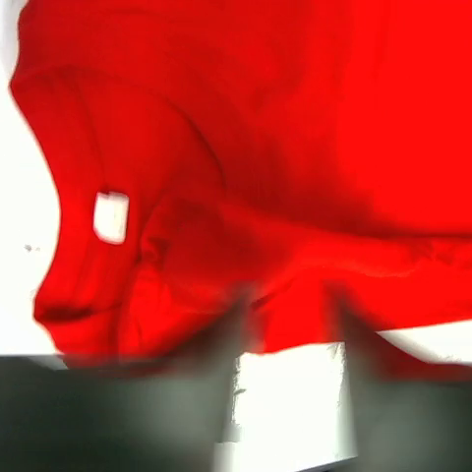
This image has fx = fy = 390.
Would the red cloth at (399, 149) sit on the left once the photo is rotated through 180 degrees? Answer: Yes
If one arm comes in from the left edge of the photo and another from the right, which arm is nearer to the red cloth at (399, 149), left or right? Answer: Right
